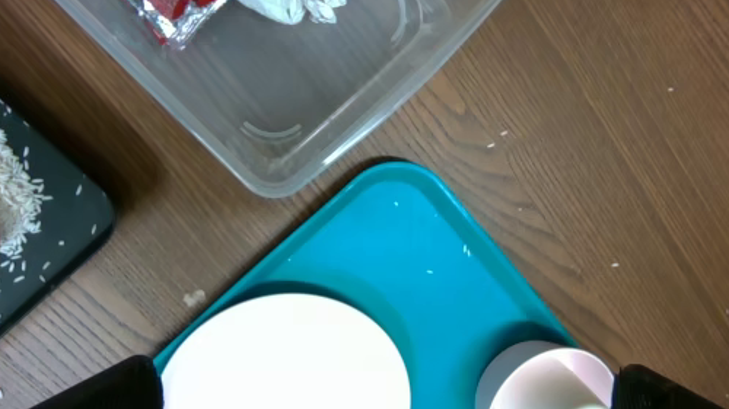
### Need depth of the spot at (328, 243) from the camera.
It's about 0.353 meters away.

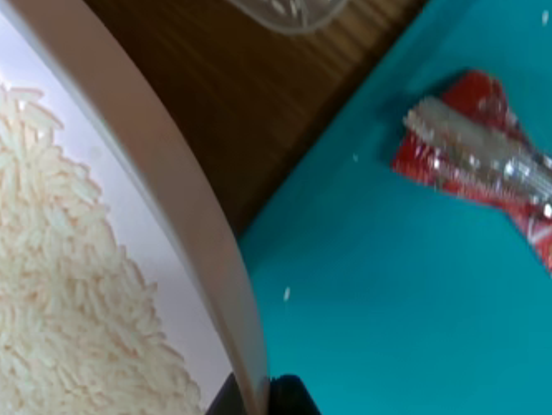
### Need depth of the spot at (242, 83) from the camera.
It's about 0.234 meters away.

